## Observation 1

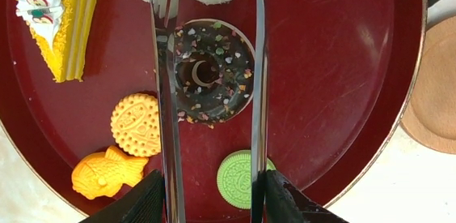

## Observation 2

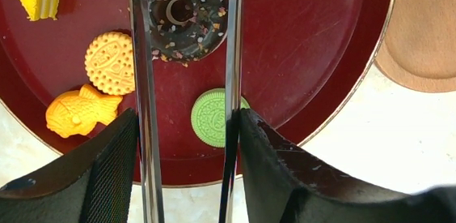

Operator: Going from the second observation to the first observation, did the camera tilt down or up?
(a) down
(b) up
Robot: (b) up
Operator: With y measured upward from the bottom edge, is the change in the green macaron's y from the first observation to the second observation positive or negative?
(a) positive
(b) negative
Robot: (a) positive
